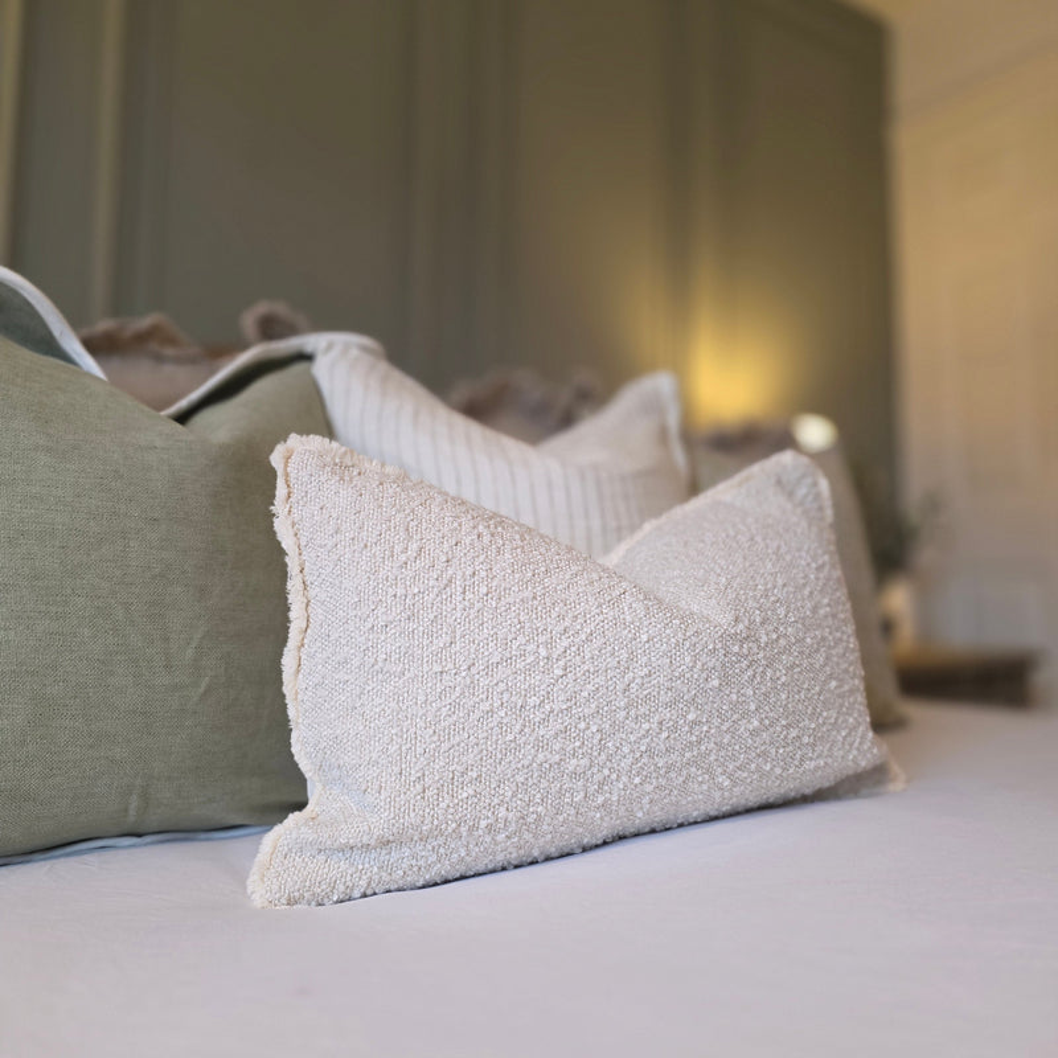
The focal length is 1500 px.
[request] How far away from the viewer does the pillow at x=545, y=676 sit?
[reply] 113.2 centimeters
